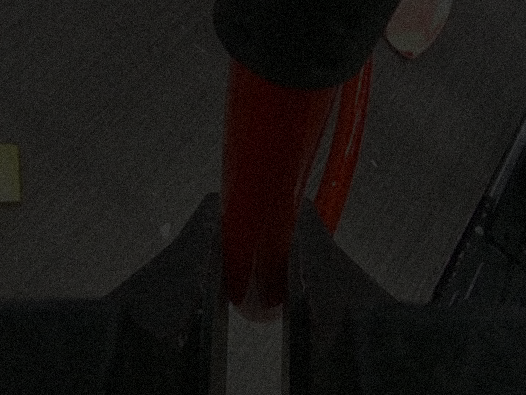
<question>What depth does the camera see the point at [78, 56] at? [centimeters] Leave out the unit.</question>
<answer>42.0</answer>
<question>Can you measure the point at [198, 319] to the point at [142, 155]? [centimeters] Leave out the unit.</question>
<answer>35.1</answer>
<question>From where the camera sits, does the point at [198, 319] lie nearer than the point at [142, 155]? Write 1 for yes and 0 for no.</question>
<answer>1</answer>
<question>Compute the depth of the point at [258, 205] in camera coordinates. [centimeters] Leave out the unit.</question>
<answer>9.3</answer>
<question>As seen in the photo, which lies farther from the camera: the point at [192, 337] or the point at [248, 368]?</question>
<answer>point at [248, 368]</answer>
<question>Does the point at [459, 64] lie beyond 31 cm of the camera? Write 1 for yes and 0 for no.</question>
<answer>1</answer>
